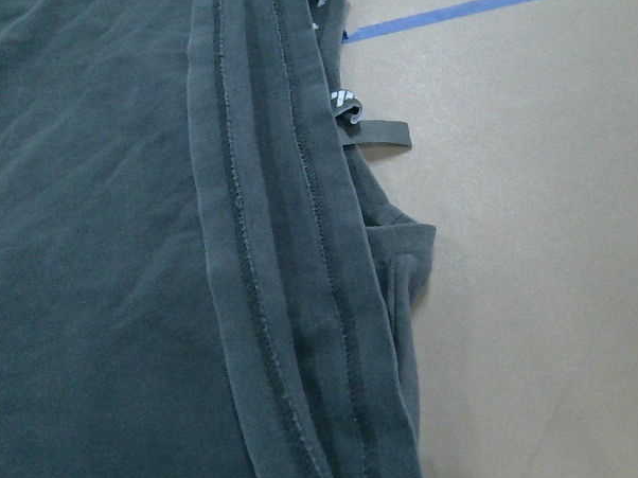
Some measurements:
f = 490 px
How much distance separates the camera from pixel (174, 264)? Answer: Around 227 mm
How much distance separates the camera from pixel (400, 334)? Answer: Around 195 mm
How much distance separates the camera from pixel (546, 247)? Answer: Around 215 mm
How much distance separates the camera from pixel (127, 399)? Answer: Around 203 mm
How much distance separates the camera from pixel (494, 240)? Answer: Around 220 mm
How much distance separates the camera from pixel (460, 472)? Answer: Around 180 mm
